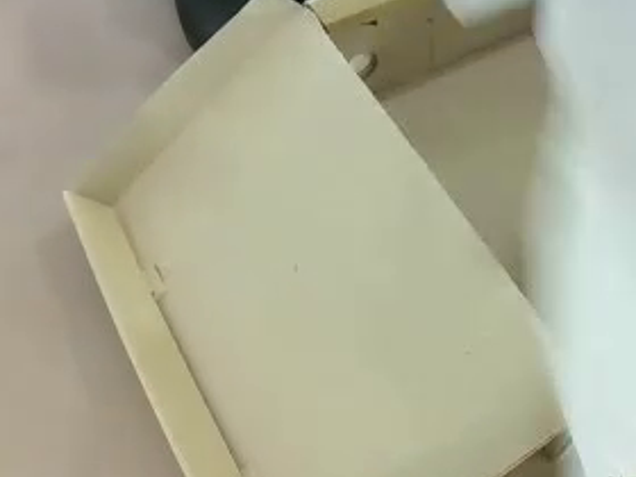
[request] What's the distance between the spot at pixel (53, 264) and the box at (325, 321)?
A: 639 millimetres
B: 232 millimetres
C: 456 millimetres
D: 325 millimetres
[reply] B
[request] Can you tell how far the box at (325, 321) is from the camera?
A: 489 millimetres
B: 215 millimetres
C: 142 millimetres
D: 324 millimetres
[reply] A
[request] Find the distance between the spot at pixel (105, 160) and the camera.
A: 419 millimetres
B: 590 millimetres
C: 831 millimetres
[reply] B
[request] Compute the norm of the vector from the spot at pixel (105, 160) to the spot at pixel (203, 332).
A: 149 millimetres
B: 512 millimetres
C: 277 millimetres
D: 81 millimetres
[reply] A
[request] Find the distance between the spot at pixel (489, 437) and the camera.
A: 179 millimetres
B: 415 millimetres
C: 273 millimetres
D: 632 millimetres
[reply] B
